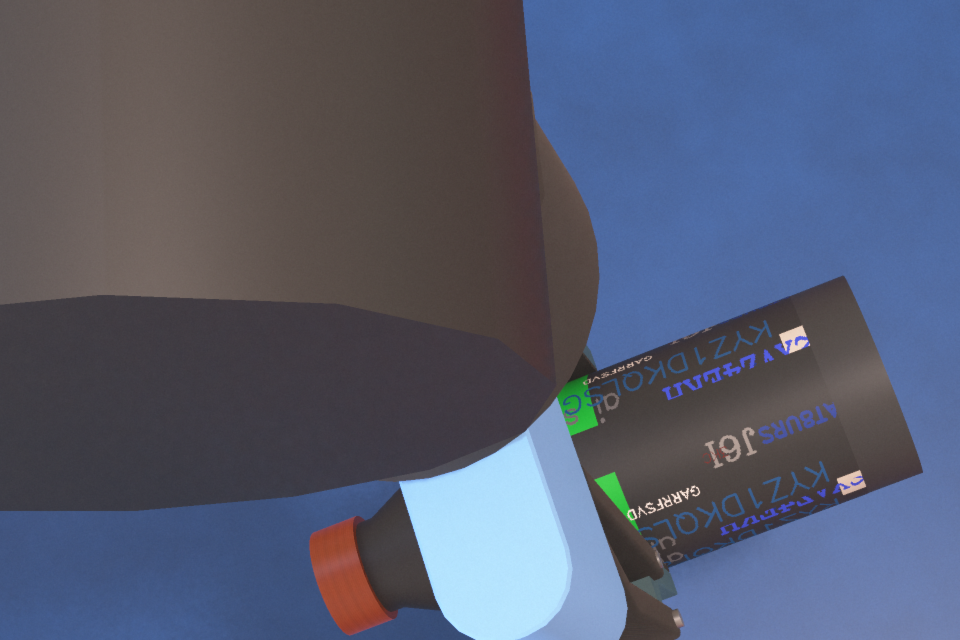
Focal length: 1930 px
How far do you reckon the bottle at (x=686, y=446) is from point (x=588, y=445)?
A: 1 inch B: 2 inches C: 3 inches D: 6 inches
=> A
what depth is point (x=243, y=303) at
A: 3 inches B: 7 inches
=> B
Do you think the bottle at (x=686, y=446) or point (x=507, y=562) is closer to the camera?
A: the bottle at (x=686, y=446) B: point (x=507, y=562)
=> B
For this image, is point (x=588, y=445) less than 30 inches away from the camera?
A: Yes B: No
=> A
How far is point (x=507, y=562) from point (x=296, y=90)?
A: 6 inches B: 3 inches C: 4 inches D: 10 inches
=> A
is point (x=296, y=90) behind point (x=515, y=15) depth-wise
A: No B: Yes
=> A
